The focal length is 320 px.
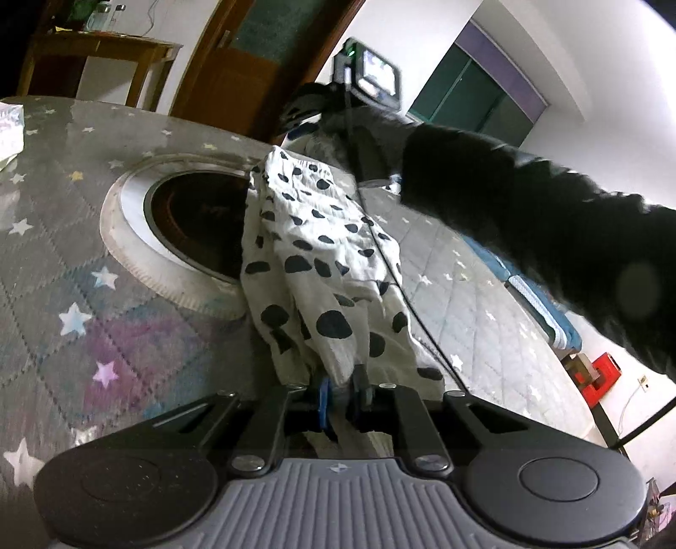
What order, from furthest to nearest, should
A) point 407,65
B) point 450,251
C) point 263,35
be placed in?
point 407,65, point 263,35, point 450,251

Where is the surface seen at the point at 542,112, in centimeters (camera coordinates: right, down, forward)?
(264.3, -242.4, 294.0)

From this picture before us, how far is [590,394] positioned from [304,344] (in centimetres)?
289.2

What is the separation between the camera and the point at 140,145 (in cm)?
34.2

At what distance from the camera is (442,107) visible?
2.826 meters

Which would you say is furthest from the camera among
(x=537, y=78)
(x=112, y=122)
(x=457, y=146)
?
(x=537, y=78)

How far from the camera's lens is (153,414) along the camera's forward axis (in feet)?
0.456

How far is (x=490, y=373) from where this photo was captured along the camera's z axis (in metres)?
0.353

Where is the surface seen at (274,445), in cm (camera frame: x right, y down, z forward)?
(-1.6, 3.6, 6.9)

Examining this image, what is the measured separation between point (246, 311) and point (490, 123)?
3.960m

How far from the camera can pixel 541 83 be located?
249.0cm

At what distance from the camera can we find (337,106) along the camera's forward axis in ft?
1.019

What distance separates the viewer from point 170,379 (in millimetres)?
161

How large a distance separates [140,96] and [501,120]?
3731mm

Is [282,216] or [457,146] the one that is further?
[282,216]

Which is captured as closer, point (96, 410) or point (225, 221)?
point (96, 410)

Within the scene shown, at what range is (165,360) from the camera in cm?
16.7

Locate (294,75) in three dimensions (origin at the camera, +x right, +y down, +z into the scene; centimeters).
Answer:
(-34.9, -168.5, 192.9)

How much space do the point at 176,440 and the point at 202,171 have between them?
404 mm

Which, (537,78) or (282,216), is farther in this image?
(537,78)

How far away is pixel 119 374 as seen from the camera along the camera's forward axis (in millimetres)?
143

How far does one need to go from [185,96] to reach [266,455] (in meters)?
2.360

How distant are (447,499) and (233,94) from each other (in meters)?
2.552
